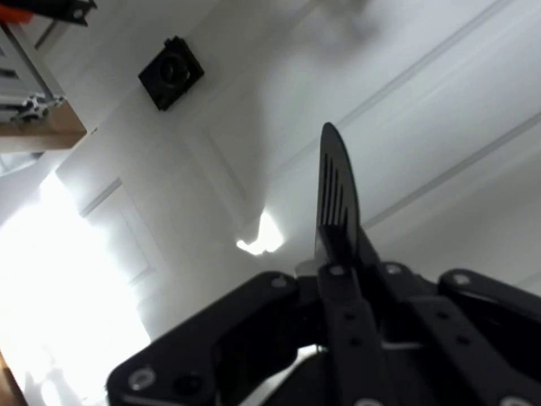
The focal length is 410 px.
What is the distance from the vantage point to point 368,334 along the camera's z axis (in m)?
0.092

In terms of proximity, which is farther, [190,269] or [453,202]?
[190,269]

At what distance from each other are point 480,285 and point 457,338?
0.034 m

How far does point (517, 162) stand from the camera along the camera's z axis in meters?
0.556

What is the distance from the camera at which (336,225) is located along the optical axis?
160 mm

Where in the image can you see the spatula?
(336, 180)

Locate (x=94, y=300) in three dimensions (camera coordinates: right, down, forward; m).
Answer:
(-0.362, 0.201, 0.847)

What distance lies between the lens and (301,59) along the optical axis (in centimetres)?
64.6

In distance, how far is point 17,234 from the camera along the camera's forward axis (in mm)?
927

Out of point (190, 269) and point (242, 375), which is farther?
point (190, 269)

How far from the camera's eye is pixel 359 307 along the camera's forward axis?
0.102 metres

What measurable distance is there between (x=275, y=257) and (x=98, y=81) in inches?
19.11

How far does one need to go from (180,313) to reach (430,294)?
0.710 metres

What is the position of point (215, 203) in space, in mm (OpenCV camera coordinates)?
(-97, 2, 727)

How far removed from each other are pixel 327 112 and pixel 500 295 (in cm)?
55.5

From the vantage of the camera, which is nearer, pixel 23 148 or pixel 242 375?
pixel 242 375

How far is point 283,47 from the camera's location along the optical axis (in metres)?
0.654

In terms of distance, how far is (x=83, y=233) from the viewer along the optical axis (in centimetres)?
84.9
